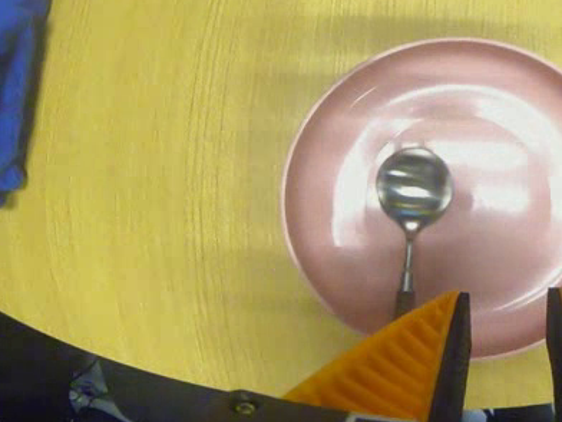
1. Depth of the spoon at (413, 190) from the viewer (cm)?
I'd say 25.7 cm.
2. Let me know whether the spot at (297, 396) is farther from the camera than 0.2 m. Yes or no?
no
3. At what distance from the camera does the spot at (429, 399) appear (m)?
Maybe 0.096 m.
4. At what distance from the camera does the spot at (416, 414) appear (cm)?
I'd say 9.2 cm.
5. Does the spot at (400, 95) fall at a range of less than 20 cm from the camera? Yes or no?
no
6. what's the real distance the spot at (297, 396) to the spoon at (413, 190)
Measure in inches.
It comes to 7.1 in.
